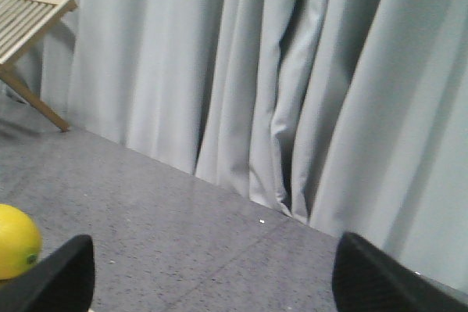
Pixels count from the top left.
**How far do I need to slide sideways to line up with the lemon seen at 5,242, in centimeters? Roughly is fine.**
left by 18 cm

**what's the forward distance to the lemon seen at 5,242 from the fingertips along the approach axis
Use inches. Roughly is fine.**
roughly 7 in

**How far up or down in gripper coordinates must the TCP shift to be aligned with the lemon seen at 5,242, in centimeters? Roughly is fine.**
down by 11 cm

